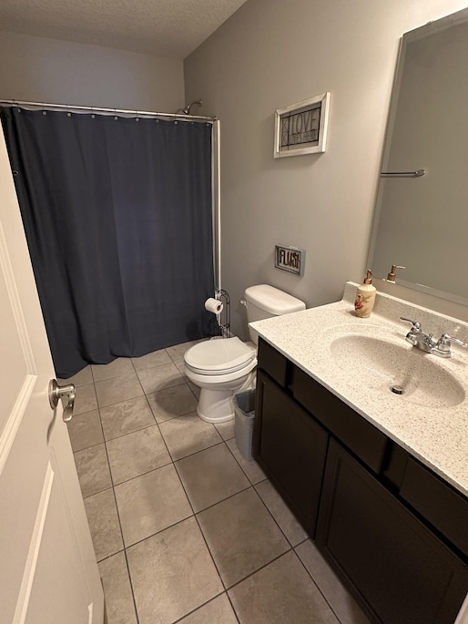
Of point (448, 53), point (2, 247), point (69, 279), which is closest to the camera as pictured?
point (2, 247)

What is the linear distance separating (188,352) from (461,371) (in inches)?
50.5

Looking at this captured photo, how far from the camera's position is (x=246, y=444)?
165cm

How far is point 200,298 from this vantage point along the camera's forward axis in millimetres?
2691

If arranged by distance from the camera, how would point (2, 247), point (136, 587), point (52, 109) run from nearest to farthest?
point (2, 247) → point (136, 587) → point (52, 109)

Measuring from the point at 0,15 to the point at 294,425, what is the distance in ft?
8.84

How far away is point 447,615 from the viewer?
2.67 ft

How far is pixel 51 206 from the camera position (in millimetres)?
1948

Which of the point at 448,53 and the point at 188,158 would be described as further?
the point at 188,158

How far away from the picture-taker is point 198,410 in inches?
78.0

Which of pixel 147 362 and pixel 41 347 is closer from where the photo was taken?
pixel 41 347

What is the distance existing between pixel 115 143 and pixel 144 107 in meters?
0.62

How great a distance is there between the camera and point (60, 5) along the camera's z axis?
1.56 meters

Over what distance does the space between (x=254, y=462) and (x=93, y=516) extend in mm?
783

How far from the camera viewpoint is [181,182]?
230 centimetres

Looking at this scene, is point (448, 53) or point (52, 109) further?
point (52, 109)

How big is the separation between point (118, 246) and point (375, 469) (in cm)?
204

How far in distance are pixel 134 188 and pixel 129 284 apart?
0.72 m

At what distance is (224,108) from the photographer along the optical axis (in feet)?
6.78

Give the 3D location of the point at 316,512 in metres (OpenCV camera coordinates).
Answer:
(0.30, 0.73, 1.23)

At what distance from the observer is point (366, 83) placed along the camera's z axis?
1.21 meters

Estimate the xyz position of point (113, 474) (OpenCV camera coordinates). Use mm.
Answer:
(-611, 805, 1603)

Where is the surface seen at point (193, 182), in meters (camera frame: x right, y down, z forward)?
(-0.32, -1.02, 2.34)
